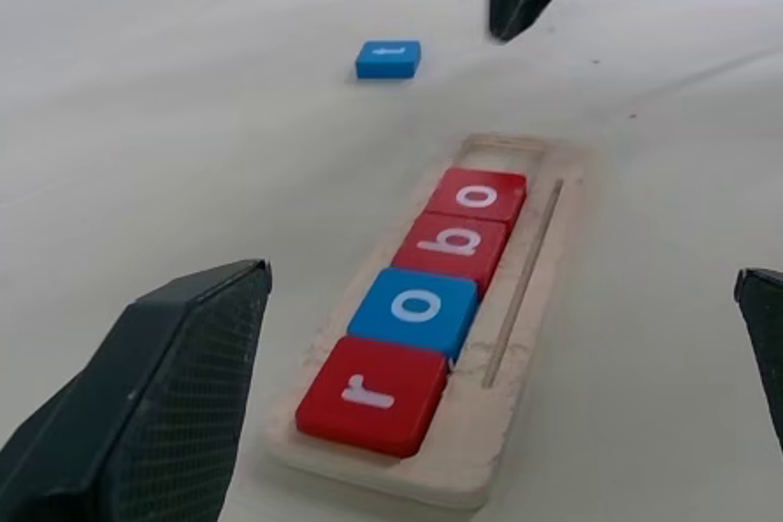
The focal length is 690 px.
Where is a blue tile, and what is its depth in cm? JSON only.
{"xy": [411, 308], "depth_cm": 18.3}
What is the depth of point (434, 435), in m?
0.156
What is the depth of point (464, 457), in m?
0.151
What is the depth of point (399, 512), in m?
0.148
